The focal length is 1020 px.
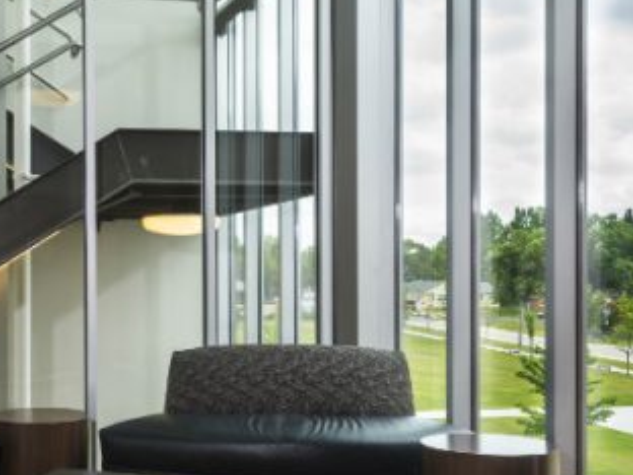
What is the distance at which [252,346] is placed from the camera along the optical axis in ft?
18.3

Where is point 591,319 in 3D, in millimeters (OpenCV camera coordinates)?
(1137, 359, 4552)

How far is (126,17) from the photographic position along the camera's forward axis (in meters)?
6.02

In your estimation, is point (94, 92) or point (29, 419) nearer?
point (29, 419)

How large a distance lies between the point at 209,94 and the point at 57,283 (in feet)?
4.73

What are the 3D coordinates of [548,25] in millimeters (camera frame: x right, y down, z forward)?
(967, -897, 4730)

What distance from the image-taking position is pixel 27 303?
5738mm

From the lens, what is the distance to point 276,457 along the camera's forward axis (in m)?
4.58

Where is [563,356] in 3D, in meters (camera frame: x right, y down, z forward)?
(1.04, 0.52, 4.61)

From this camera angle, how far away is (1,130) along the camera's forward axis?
576 centimetres

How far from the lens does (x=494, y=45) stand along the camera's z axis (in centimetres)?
524

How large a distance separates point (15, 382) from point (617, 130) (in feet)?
11.1

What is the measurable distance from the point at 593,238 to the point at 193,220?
2.42 metres

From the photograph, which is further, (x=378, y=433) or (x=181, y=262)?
(x=181, y=262)

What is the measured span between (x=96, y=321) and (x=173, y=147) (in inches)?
44.8

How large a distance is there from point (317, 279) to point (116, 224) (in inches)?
50.5

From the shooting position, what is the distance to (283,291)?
6345 millimetres

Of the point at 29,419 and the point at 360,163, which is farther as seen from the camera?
the point at 360,163

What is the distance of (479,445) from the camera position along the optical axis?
4.13m

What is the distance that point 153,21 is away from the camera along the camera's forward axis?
19.9ft

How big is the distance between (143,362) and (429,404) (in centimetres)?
166
